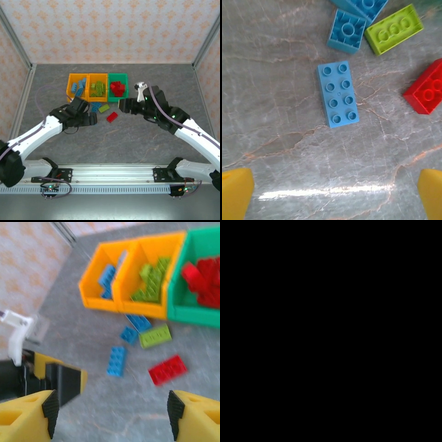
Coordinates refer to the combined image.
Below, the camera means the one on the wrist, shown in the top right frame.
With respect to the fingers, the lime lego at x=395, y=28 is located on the right.
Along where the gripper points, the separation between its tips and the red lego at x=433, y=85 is 4.9 inches.
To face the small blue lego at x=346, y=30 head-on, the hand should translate 0.4 inches to the right and 2.6 inches up.
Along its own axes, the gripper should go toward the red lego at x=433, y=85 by 4.3 inches to the right and 0.4 inches up.
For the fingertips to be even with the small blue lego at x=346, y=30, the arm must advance 5.2 inches.
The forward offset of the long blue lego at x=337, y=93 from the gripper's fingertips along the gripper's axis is 3.9 inches.
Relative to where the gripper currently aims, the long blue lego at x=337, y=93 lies 0.1 inches to the right and 0.3 inches up.
